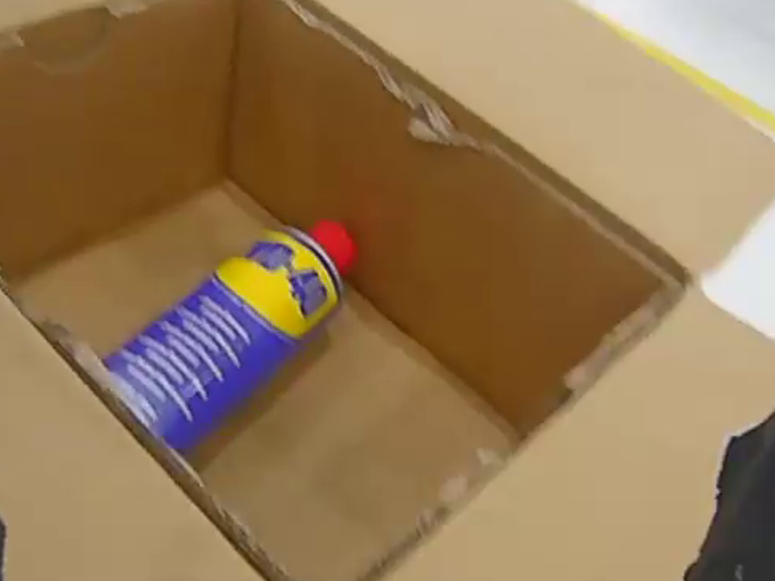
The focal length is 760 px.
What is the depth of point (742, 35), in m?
2.444
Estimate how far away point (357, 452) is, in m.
0.434
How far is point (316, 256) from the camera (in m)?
0.430
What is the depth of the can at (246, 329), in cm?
39.9
